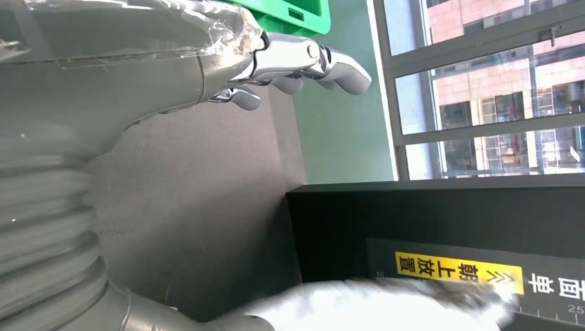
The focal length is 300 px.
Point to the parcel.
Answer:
[373,306]

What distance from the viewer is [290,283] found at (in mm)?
323
